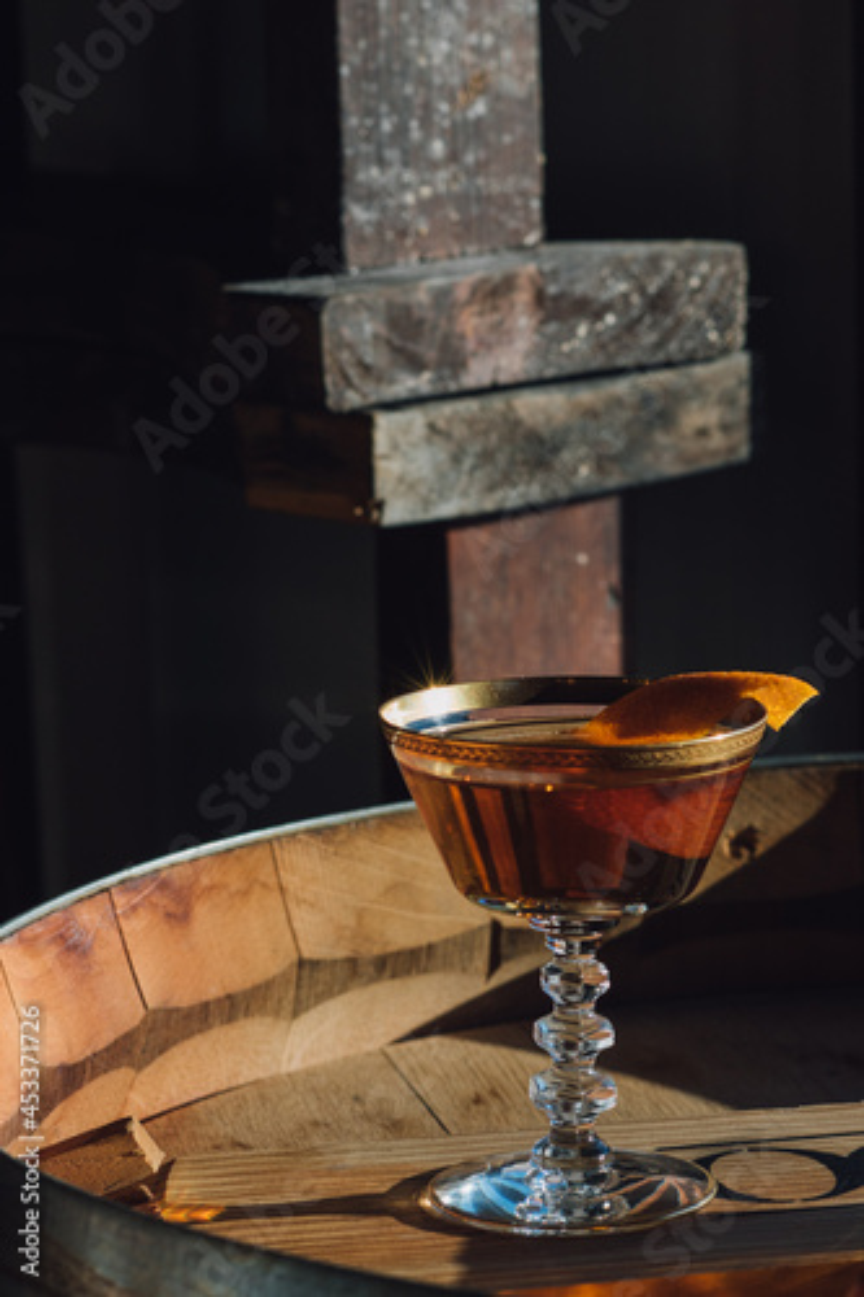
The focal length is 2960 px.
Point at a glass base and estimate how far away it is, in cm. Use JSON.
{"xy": [569, 1204], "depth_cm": 73.3}
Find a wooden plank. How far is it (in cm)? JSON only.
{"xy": [496, 322], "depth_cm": 113.8}
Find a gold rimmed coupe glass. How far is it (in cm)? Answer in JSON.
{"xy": [574, 896], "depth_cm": 74.4}
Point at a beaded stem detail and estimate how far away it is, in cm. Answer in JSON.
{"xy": [572, 1075], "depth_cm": 75.0}
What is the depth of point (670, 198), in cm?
149.4
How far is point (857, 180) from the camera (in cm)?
143.2
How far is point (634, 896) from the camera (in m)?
0.750
